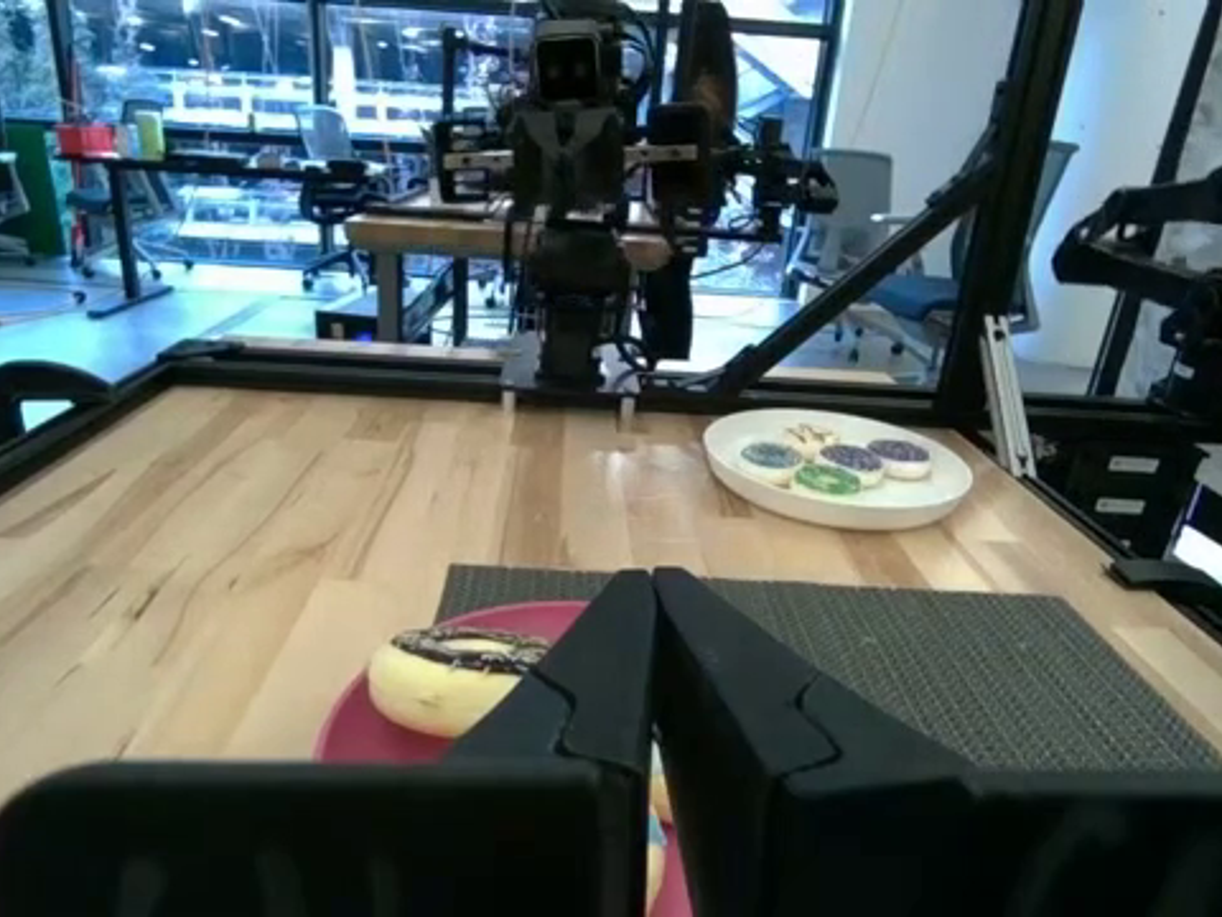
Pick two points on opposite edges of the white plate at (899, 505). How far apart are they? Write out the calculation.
True size ≈ 18.6 cm
Edge pixels: (707, 449), (965, 492)
Size in pixels = √((965 - 707)² + (492 - 449)²) = 262 px
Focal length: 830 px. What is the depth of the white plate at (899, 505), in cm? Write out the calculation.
Distance from the camera = focal length × true size / size in pixels = 830 × 18.6 / 262 = 58.9 cm
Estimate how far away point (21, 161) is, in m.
3.983
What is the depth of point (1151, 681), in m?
0.413
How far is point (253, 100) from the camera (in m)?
3.674
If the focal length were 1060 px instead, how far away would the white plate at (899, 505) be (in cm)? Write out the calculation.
Distance from the camera = focal length × true size / size in pixels = 1060 × 18.6 / 262 = 75.3 cm
